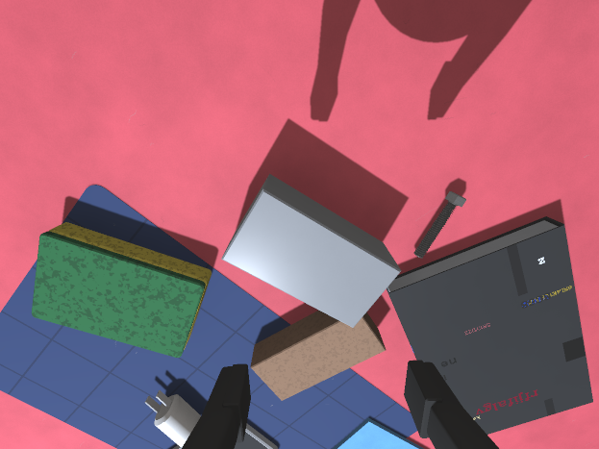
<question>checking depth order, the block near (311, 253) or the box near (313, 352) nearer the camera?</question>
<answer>The block.</answer>
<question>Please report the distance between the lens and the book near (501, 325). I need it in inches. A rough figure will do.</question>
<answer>Around 9 inches.</answer>
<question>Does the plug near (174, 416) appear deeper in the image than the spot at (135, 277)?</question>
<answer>Yes.</answer>
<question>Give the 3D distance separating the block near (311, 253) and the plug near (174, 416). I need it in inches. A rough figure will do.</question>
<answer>Around 8 inches.</answer>
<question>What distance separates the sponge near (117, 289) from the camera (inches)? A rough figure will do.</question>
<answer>Around 9 inches.</answer>
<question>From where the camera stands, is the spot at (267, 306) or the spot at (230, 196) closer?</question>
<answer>The spot at (230, 196).</answer>
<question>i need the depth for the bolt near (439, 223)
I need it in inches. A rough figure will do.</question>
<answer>Around 9 inches.</answer>
